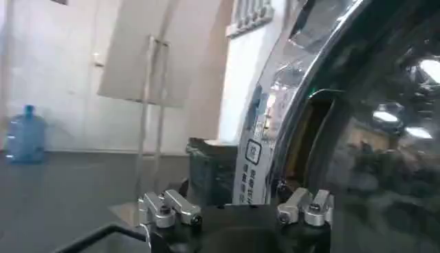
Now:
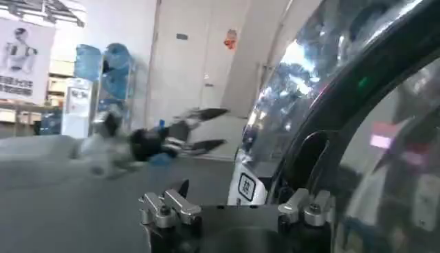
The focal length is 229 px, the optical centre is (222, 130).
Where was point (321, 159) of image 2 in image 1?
moved
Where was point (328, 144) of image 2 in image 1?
moved
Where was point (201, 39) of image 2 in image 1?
[84, 7]
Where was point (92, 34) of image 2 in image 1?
out of view
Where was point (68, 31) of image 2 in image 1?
out of view
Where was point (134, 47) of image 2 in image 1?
out of view
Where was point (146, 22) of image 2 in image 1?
out of view
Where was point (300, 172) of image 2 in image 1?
moved
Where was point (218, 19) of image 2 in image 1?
out of view
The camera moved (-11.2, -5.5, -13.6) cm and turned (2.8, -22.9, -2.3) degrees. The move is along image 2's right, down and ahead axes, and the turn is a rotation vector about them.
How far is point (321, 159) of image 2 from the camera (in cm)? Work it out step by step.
Match in image 1: it moved, so can't triangulate
Estimated depth ≈ 19.5 cm
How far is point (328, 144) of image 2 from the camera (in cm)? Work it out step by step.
Match in image 1: it moved, so can't triangulate
Estimated depth ≈ 19.3 cm
